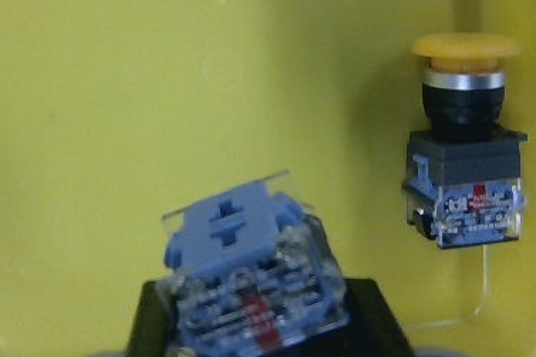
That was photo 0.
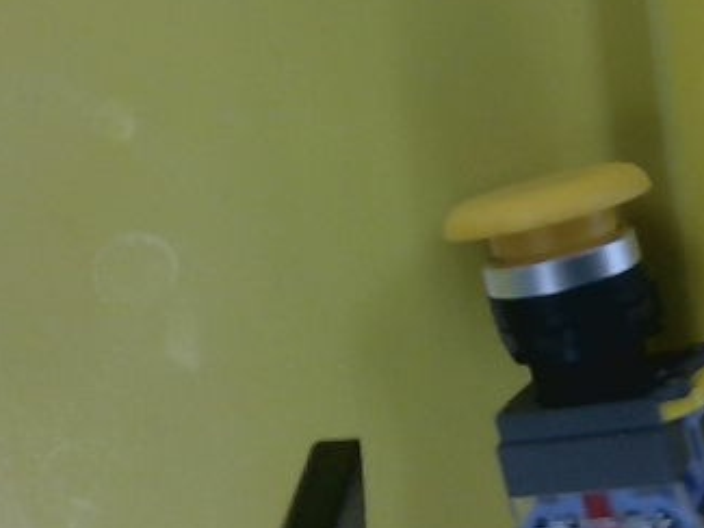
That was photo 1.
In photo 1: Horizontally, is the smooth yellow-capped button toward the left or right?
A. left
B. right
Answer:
B
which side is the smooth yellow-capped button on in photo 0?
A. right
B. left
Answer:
A
